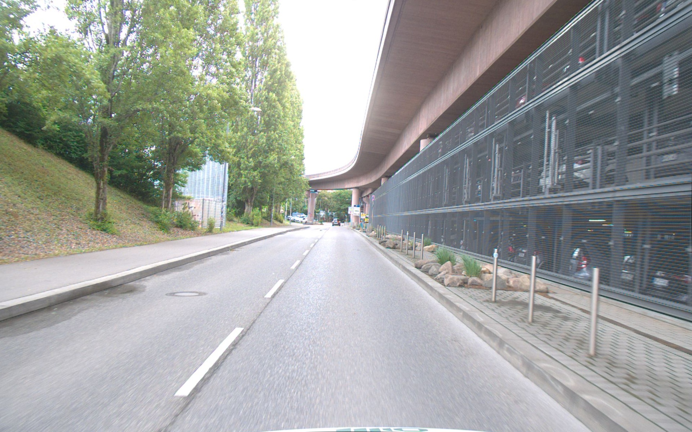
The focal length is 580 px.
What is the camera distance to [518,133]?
57.7ft

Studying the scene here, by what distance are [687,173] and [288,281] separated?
28.2ft

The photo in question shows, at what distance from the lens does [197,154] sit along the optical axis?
3795cm

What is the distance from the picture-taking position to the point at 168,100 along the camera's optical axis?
79.6ft

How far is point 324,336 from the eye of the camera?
7.57 meters

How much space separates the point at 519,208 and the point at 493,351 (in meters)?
10.6

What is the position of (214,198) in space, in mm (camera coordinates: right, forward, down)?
(-11591, 49374, -1101)

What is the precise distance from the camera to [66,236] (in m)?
21.0

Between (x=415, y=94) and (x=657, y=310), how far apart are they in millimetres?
34284

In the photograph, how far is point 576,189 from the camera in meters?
13.2

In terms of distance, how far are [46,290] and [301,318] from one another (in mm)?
4410

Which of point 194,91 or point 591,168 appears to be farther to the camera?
point 194,91

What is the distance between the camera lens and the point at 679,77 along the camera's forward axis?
9145 millimetres

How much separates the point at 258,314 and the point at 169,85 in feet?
54.9

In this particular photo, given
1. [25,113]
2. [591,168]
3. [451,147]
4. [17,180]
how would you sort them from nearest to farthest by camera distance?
1. [591,168]
2. [17,180]
3. [451,147]
4. [25,113]

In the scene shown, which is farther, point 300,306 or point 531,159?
point 531,159

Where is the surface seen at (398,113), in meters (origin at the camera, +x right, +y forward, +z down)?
(4.04, 50.49, -8.21)

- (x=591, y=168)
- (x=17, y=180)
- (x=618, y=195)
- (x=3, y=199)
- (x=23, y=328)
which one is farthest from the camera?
(x=17, y=180)

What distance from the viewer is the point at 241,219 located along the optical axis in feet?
209

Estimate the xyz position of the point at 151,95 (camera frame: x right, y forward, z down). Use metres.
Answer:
(-8.17, 23.81, -4.58)

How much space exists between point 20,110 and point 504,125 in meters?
24.7

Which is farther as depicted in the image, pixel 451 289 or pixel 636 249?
pixel 451 289

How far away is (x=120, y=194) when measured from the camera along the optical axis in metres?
34.4
